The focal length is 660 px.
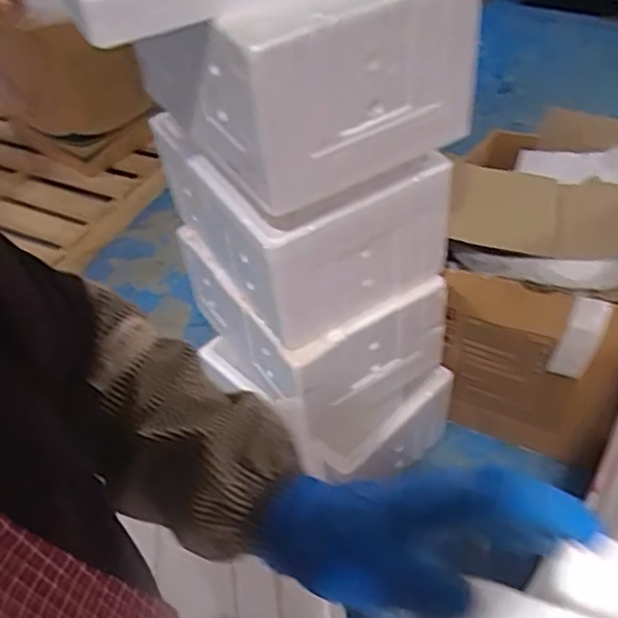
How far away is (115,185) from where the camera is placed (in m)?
2.524

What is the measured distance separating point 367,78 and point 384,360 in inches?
25.24

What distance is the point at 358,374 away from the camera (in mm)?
1317

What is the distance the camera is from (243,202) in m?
1.054

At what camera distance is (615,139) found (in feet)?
5.147

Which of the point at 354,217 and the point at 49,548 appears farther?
the point at 354,217

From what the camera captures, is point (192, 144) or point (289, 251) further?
point (192, 144)

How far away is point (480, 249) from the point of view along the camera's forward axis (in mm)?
1477

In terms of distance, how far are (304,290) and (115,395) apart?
2.310 feet

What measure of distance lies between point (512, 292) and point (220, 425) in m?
1.063

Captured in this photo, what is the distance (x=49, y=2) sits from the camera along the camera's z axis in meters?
2.089

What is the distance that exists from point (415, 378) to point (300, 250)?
529mm

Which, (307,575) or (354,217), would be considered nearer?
(307,575)

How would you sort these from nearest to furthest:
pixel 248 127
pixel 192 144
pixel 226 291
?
pixel 248 127
pixel 192 144
pixel 226 291

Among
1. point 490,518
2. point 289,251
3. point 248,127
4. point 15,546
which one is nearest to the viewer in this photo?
point 15,546

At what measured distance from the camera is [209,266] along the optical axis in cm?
139.1

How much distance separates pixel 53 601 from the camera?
242 mm

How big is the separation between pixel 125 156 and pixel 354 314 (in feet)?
5.138

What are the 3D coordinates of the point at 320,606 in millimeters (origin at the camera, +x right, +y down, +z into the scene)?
(15, 383, 846)

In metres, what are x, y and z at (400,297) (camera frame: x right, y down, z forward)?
(0.175, -0.022, 1.259)

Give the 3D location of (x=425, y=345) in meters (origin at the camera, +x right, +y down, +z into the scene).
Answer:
(0.248, 0.077, 1.392)

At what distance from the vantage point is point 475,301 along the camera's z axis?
1.381m

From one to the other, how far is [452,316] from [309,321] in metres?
0.415
